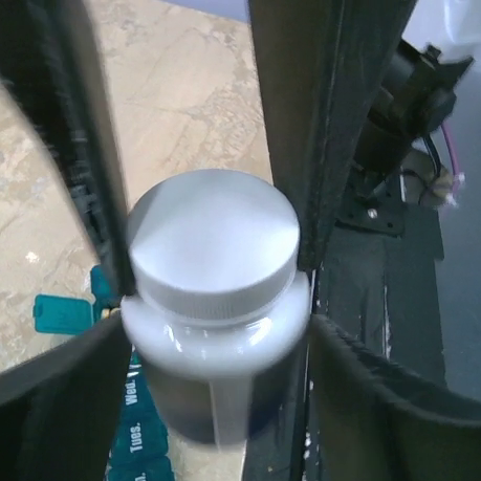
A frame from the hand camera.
The physical width of the white bottle @ (217, 314) comes out to 0.045 m.
To grasp the cap @ (215, 233), the gripper must open about 0.036 m.
